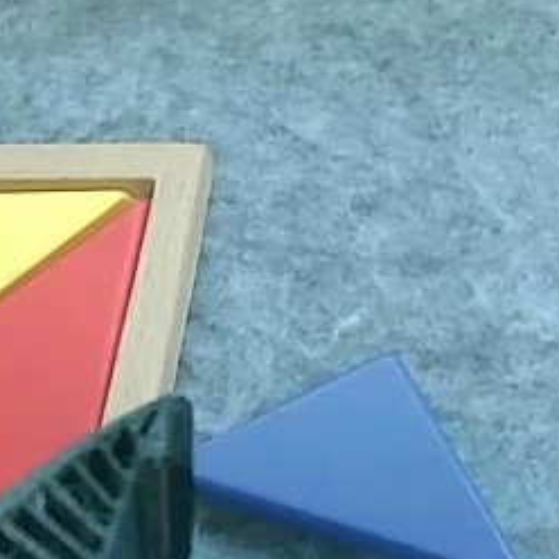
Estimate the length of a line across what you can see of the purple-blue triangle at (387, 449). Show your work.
Physical size ≈ 3.0 cm
Edges: (358, 542), (411, 377)
Size in pixels = √((411 − 358)² + (542 − 377)²) = 173 px
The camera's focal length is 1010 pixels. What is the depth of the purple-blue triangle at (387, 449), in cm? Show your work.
Depth = focal length × physical size ÷ size in pixels = 1010 × 3.0 ÷ 173 = 17.5 cm
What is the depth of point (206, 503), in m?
0.184
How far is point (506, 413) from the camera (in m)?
0.182
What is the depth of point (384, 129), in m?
0.221
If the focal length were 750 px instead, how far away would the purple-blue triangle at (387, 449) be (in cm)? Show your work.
Depth = focal length × physical size ÷ size in pixels = 750 × 3.0 ÷ 173 = 13.0 cm
